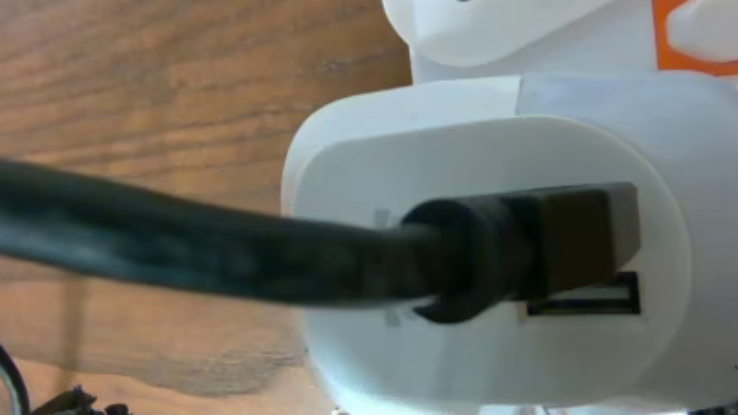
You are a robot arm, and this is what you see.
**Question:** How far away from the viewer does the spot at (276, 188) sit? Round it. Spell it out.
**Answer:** sixteen centimetres

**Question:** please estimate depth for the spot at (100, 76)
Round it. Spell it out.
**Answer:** eighteen centimetres

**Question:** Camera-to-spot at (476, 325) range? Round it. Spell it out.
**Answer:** eight centimetres

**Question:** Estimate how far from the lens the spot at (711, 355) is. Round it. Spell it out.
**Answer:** seven centimetres

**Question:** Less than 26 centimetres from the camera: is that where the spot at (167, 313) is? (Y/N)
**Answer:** Y

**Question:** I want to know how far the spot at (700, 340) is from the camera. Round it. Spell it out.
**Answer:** seven centimetres

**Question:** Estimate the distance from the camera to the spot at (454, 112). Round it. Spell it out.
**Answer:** eight centimetres

